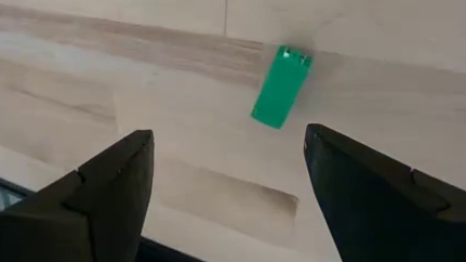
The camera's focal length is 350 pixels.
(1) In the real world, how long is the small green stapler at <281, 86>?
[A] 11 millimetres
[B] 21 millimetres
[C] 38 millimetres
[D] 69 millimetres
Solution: C
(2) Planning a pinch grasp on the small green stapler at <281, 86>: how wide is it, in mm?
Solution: 16 millimetres
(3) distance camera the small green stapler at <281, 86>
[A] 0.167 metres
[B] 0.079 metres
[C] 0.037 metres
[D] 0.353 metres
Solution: A
